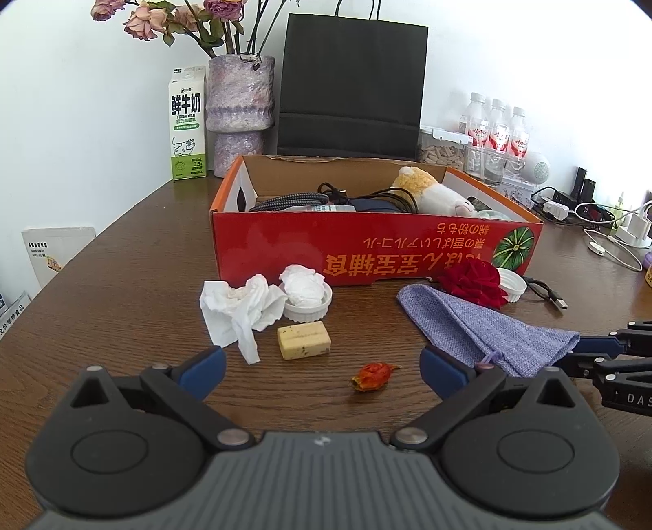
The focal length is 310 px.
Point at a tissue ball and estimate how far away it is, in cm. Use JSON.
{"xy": [306, 302], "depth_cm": 21.4}
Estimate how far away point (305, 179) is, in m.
0.43
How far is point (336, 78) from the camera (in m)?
0.46
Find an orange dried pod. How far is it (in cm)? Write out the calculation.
Location: (373, 377)
Edge pixels: (364, 365), (385, 386)
Apparent size = sqrt((385 - 364)**2 + (386 - 365)**2) = 30 px
Real size ~ 1.7 cm
Depth = focal length * real size / apparent size = 310 * 1.7 / 30 = 17.6 cm
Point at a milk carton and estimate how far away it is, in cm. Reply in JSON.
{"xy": [188, 126], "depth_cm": 49.9}
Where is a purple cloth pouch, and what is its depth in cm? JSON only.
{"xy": [489, 330], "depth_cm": 18.7}
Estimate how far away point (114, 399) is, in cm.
6.4
